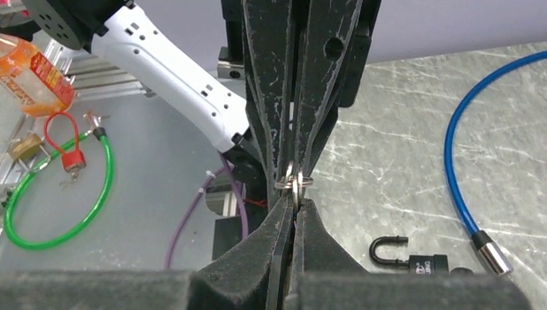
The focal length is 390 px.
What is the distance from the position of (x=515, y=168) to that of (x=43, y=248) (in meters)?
0.735

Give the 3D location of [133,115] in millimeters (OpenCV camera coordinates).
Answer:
(-272, -77, 782)

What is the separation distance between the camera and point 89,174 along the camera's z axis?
0.711 metres

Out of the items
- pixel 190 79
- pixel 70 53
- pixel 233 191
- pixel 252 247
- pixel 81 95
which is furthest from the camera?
pixel 70 53

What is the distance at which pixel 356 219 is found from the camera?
1.801ft

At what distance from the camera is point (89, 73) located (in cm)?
90.3

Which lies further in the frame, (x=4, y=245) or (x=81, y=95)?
(x=81, y=95)

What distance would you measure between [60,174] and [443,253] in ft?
2.165

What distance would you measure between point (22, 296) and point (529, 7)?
2.745 ft

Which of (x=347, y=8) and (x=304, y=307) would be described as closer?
(x=304, y=307)

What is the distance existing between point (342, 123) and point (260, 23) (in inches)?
20.54

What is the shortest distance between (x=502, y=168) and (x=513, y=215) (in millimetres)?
77

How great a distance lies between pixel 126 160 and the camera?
2.341ft

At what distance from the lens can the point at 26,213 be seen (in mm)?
693

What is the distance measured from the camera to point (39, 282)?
0.035m

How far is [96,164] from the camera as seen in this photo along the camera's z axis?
72.1 centimetres

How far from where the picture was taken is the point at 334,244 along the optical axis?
95 millimetres

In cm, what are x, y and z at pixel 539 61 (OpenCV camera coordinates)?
(47.6, -16.8, 64.1)

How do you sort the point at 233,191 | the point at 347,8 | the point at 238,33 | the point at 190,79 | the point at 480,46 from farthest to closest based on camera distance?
1. the point at 480,46
2. the point at 233,191
3. the point at 190,79
4. the point at 238,33
5. the point at 347,8

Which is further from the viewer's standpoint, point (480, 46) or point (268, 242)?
point (480, 46)

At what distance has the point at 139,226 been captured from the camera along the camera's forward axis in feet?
2.042

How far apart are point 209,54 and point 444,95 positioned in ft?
1.492

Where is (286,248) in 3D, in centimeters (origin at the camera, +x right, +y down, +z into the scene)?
(0.4, 2.4, 9.8)
